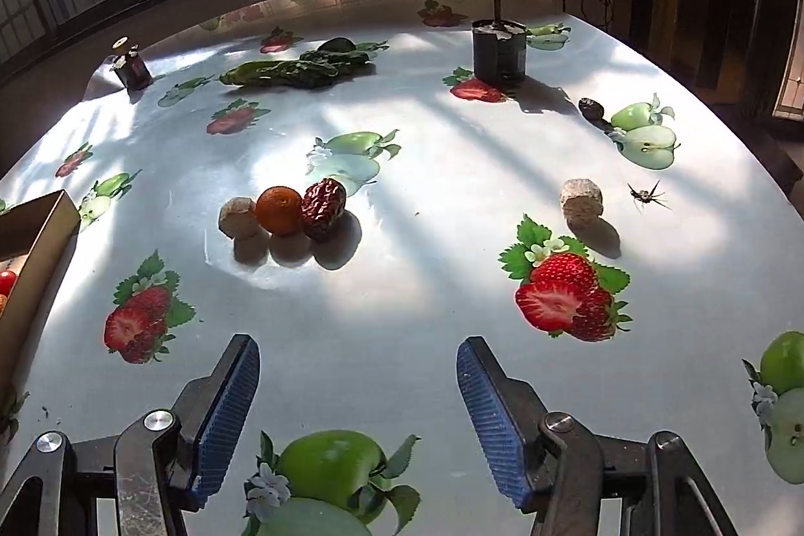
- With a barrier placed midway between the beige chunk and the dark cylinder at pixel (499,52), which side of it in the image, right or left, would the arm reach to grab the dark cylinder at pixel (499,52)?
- right
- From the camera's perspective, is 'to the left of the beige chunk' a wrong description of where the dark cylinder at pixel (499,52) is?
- yes
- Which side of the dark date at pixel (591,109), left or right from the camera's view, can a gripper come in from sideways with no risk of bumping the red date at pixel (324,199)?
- right
